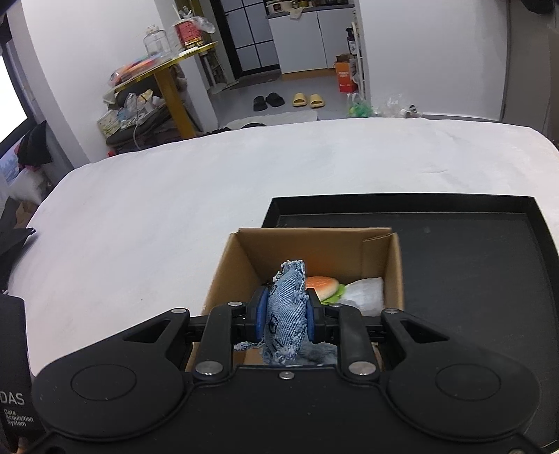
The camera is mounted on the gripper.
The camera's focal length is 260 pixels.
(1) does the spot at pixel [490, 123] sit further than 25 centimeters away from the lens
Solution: Yes
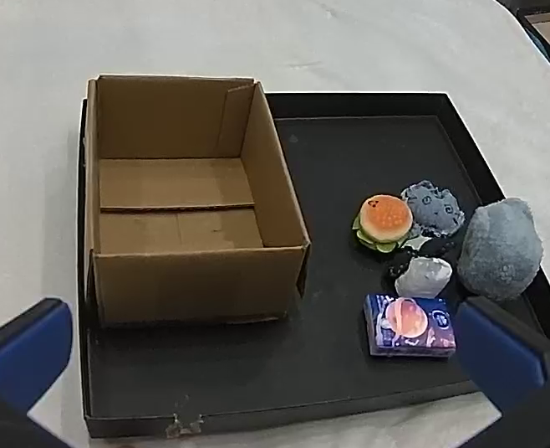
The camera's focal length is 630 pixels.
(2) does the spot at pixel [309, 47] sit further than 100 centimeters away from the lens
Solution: No
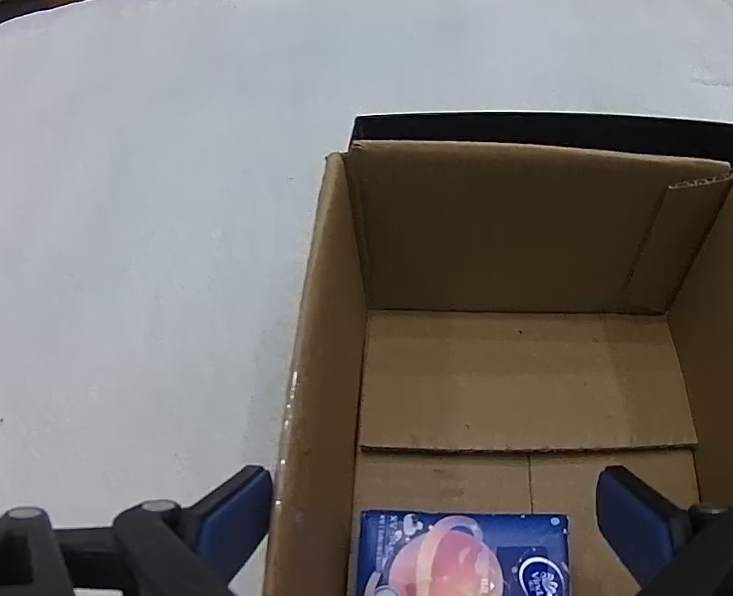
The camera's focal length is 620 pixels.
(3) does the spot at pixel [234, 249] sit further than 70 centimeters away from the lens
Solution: No
